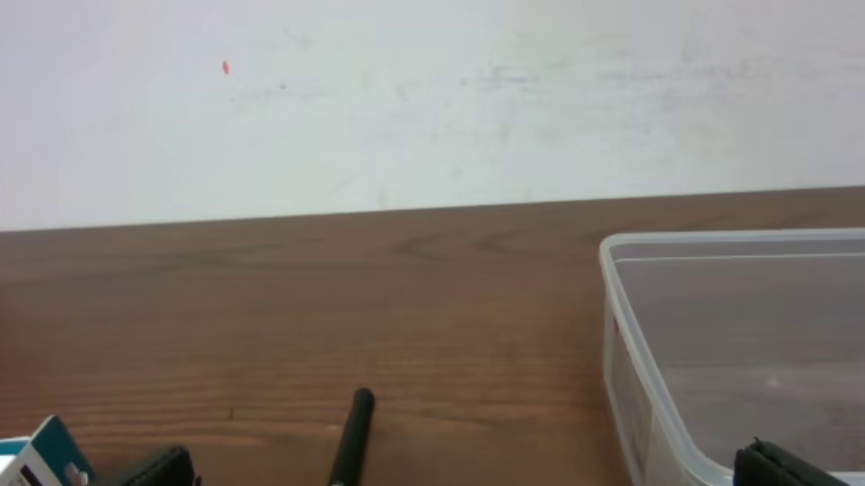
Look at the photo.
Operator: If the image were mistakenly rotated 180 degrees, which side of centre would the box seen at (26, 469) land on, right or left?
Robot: right
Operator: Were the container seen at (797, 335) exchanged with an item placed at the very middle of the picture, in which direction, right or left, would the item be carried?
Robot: right
